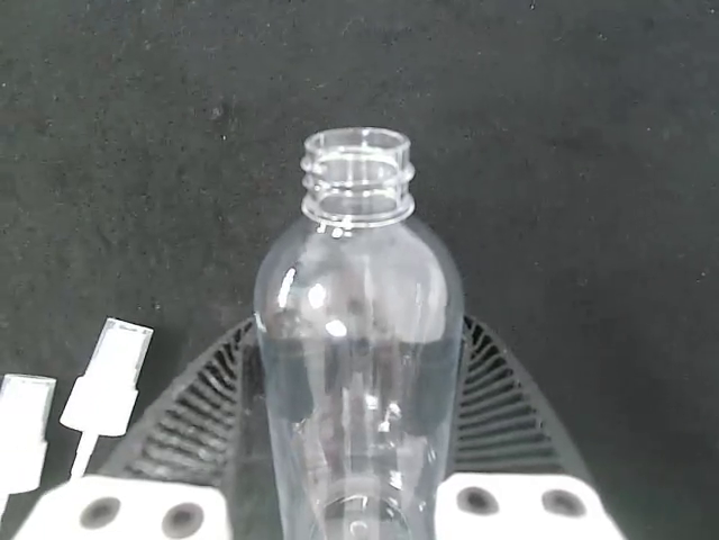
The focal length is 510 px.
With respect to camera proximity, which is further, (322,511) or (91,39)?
(91,39)

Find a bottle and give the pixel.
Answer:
(361, 281)

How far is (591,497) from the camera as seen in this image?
7.7 centimetres

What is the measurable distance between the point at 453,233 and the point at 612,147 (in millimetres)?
74

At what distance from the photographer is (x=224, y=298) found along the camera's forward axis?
0.207 meters

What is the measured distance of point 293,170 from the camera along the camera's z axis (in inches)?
8.50

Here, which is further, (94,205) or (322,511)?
(94,205)

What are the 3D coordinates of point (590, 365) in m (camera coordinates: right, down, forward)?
(0.089, 0.037, 0.192)

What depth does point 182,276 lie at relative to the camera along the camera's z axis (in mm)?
210

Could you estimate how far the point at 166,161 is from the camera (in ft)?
0.727

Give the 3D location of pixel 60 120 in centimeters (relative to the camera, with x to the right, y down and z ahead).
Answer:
(-13.2, -6.5, 23.0)

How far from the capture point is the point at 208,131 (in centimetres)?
22.3

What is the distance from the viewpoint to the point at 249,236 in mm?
212

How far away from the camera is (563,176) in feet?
0.680

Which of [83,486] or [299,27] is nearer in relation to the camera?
[83,486]

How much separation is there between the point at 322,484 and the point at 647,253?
15.7 cm

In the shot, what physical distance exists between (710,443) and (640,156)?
0.111 meters
